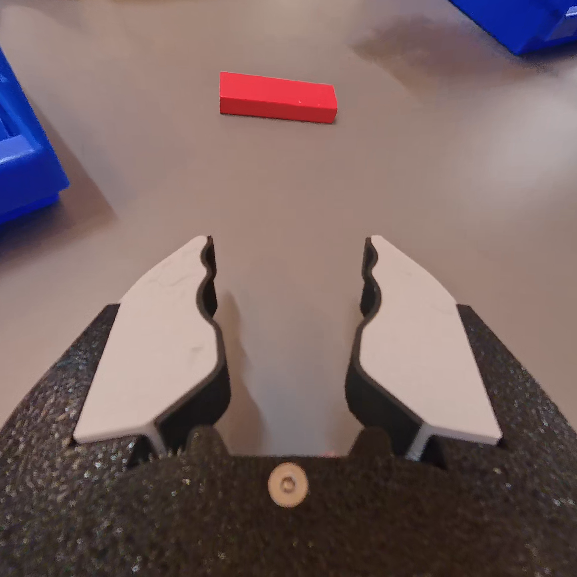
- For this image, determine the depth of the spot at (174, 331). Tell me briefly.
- About 0.082 metres from the camera.
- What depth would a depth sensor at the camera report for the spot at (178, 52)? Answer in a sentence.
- It's 0.256 metres away.
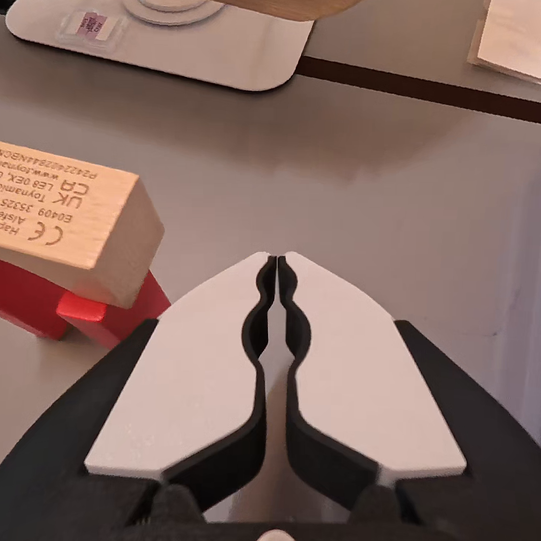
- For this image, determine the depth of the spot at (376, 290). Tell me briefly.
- About 0.220 metres from the camera.
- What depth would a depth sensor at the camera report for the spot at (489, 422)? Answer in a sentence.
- It's 0.070 metres away.
